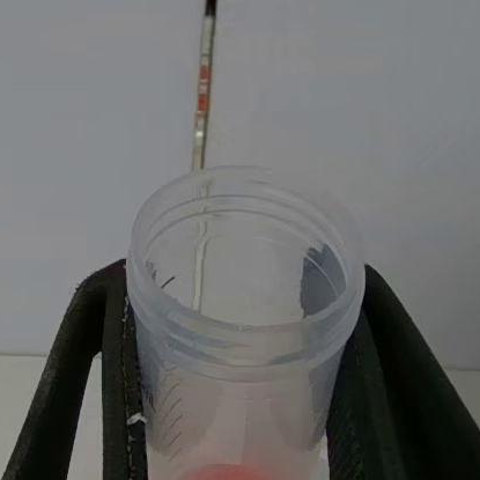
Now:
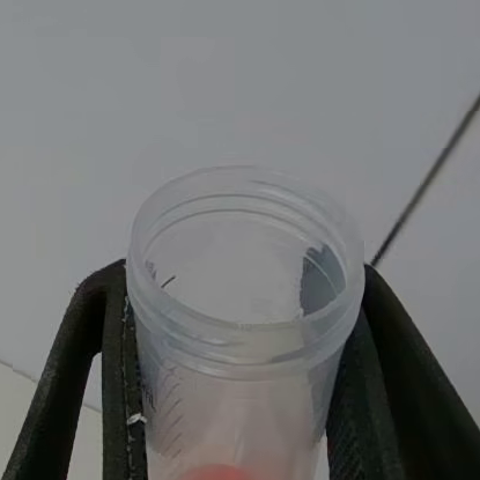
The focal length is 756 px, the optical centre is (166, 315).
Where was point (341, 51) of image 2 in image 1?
out of view
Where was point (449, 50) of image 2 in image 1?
out of view
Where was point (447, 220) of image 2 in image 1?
out of view
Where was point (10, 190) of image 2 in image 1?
out of view
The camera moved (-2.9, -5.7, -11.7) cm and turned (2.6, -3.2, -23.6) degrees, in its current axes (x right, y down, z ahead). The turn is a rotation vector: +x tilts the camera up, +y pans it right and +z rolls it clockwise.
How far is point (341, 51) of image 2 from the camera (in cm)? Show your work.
In image 1: out of view, so can't triangulate
Depth by eye: about 29.6 cm
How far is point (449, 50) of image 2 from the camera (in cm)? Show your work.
In image 1: out of view, so can't triangulate
Depth by eye: about 28.3 cm
